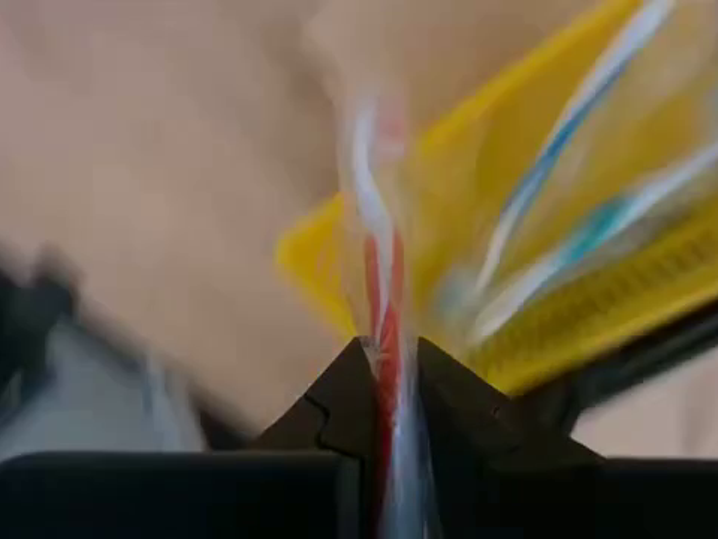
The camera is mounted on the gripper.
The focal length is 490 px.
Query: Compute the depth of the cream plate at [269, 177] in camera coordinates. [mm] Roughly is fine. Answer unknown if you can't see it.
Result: unknown
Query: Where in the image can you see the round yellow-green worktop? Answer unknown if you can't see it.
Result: unknown
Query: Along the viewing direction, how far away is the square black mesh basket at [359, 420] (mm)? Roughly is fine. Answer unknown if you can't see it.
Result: unknown
